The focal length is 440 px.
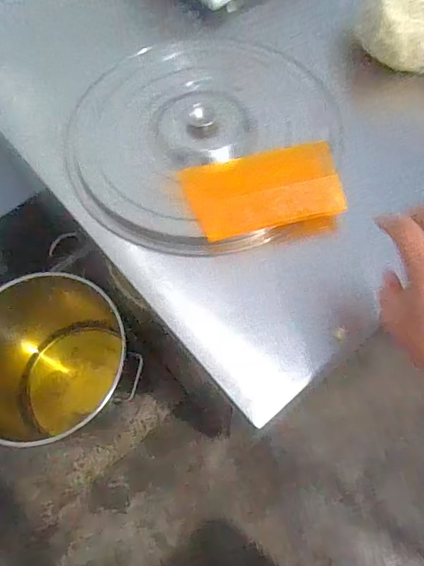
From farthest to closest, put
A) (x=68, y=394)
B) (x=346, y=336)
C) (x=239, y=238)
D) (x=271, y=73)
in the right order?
(x=68, y=394)
(x=271, y=73)
(x=239, y=238)
(x=346, y=336)

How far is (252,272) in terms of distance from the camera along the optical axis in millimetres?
518

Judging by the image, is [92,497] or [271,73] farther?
[92,497]

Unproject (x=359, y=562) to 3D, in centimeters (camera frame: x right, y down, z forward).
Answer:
(36.9, 69.8, 110.0)

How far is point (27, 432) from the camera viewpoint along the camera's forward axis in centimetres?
121.7

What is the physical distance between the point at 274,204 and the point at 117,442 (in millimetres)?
917

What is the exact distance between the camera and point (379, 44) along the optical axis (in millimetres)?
625

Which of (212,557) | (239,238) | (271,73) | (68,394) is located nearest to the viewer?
(239,238)

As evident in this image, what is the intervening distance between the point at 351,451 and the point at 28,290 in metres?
0.970

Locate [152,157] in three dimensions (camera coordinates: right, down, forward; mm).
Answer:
(-79, -167, 585)

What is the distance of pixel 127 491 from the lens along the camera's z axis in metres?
1.176

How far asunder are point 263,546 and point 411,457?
454 millimetres

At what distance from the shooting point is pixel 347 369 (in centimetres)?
123.4

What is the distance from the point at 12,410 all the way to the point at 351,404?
928 mm

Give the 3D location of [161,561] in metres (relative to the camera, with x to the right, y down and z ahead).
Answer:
(-0.128, 0.711, 1.125)

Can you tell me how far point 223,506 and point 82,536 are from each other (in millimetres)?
369

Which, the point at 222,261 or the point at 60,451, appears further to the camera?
the point at 60,451

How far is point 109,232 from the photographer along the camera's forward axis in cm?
53.7

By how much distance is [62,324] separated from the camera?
1250mm

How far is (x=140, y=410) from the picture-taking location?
4.018 ft

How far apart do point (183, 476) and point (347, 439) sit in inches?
17.99

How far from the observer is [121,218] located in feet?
1.786

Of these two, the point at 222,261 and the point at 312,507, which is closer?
the point at 222,261
